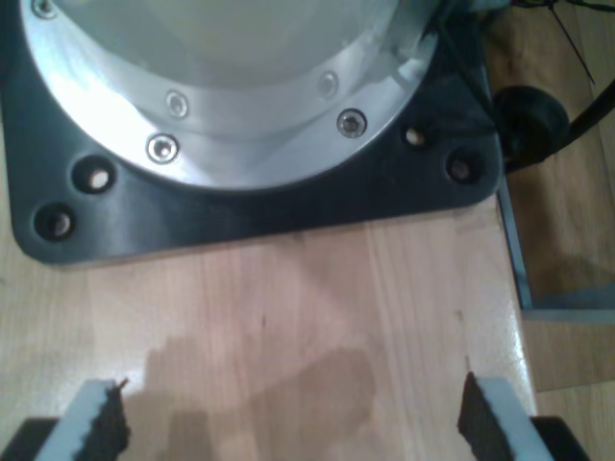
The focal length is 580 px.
<question>So how far away from us is the black base plate at pixel (270, 206) in this picture? In cm, please.</question>
<answer>16.3</answer>
<question>Which one is deeper in the image, the spot at pixel (114, 316) or the bolted metal flange at pixel (222, 86)?</question>
<answer>spot at pixel (114, 316)</answer>
<question>Compare the depth of the spot at pixel (143, 426) and the spot at pixel (530, 339); which is closer to the camera?</question>
<answer>spot at pixel (143, 426)</answer>
<question>Give me the depth of the spot at pixel (145, 438). In cm, please.</question>
<answer>16.9</answer>
<question>What's the range from the camera to the spot at pixel (439, 269)? In cm, please.</question>
<answer>17.7</answer>
<question>Let me check the distance from the bolted metal flange at pixel (222, 86) to the black base plate at pixel (270, 206). In cm, please.</question>
<answer>6.1</answer>
<question>I need to know if the spot at pixel (93, 193) is closer than 9 cm to the camera.</question>
<answer>No.</answer>
<question>Depth reading at the spot at pixel (69, 309)? In cm, please.</question>
<answer>17.3</answer>
